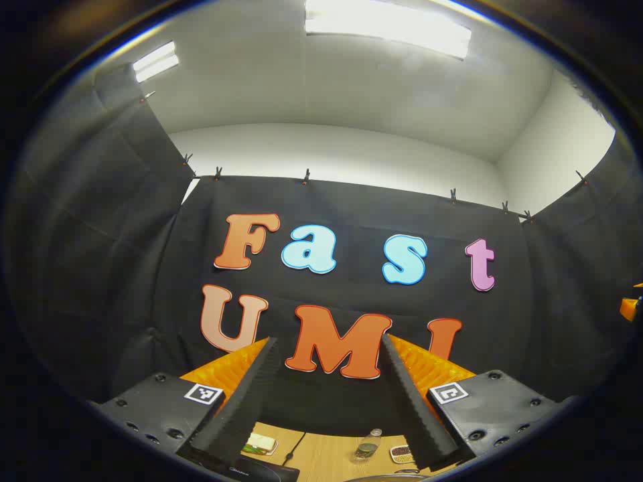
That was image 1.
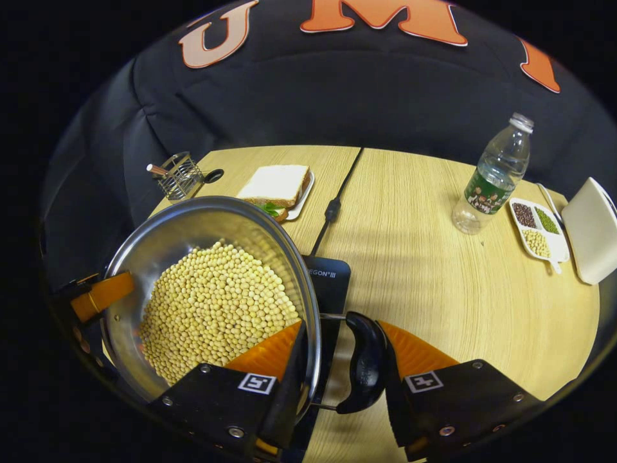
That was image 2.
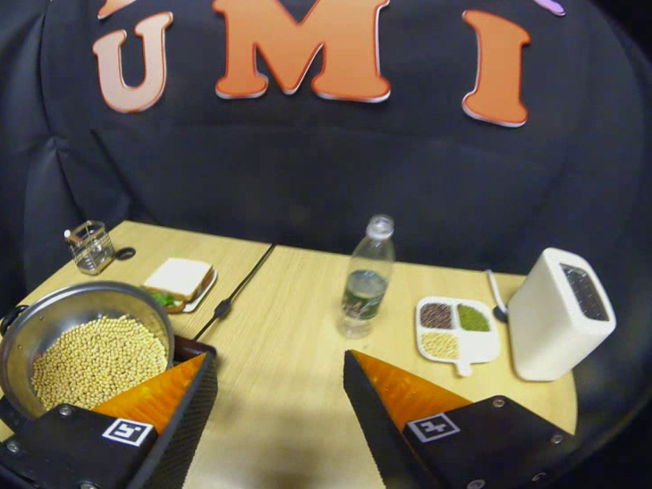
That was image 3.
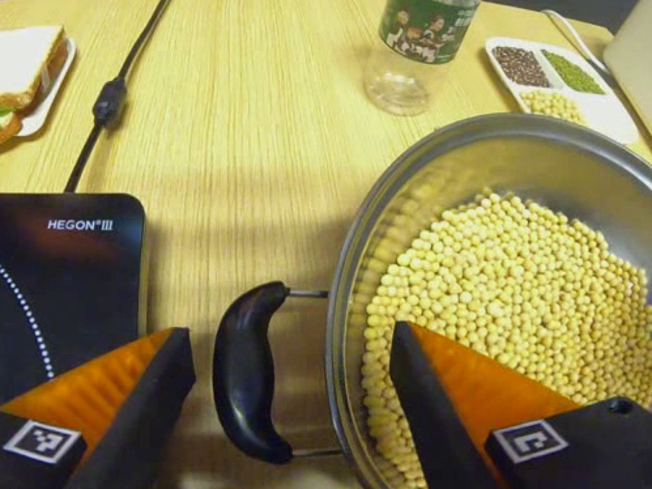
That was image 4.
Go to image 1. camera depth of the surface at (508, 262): 30 inches
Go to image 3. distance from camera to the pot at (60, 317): 11 inches
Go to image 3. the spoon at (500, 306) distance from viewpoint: 19 inches
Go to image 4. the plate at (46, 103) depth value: 10 inches
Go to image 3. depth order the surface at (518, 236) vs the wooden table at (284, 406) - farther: The surface at (518, 236)
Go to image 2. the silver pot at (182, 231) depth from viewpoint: 8 inches
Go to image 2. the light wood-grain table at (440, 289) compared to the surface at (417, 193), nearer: The light wood-grain table at (440, 289)
